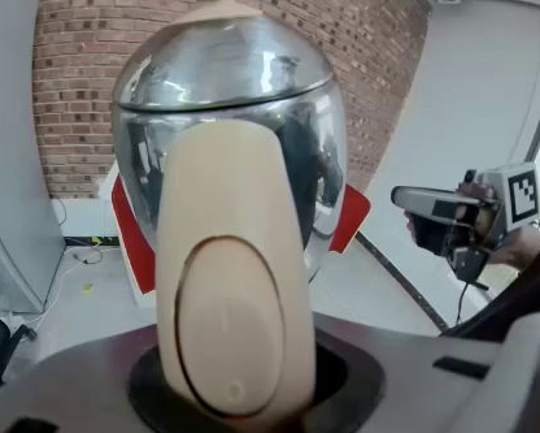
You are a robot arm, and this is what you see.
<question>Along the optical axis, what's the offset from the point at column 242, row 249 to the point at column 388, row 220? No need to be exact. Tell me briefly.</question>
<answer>The point at column 388, row 220 is 173 cm farther back.</answer>
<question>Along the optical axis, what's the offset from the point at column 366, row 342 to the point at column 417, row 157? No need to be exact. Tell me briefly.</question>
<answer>The point at column 417, row 157 is 147 cm farther back.</answer>
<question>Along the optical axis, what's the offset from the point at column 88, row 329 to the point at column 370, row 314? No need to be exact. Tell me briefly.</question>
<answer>The point at column 370, row 314 is 65 cm farther back.</answer>
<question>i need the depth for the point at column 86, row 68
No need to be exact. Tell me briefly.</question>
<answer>It's roughly 55 cm from the lens.</answer>
